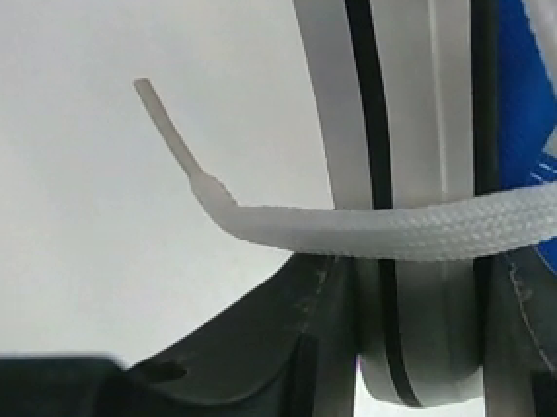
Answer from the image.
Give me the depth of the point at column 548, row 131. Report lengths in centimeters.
~10.7 centimeters
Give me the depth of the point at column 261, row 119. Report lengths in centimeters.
~46.4 centimeters
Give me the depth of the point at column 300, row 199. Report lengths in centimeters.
~46.2 centimeters
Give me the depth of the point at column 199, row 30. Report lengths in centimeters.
~46.2 centimeters
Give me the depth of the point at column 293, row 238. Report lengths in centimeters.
~11.4 centimeters
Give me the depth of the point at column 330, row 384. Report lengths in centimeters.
~9.4 centimeters
